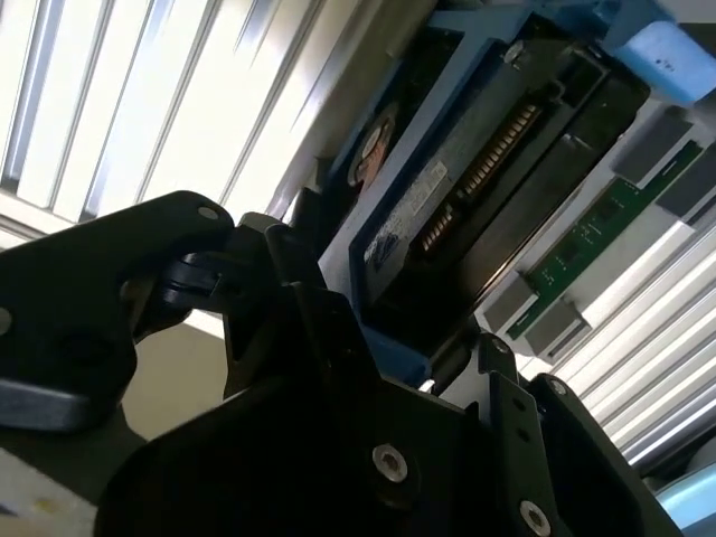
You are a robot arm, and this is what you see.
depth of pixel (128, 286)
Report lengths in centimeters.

8.0

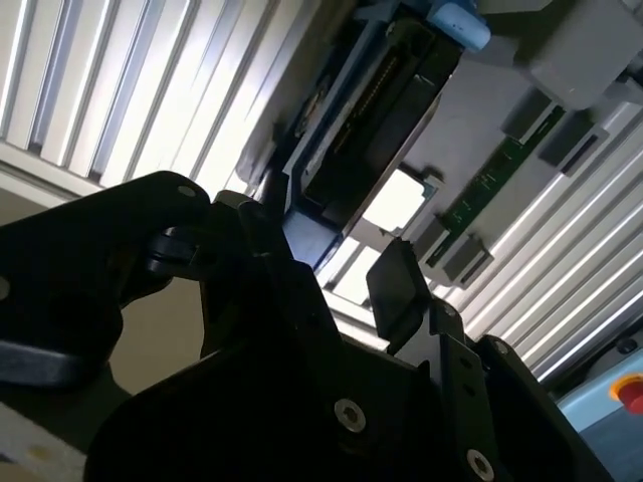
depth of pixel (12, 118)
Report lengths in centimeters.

26.0

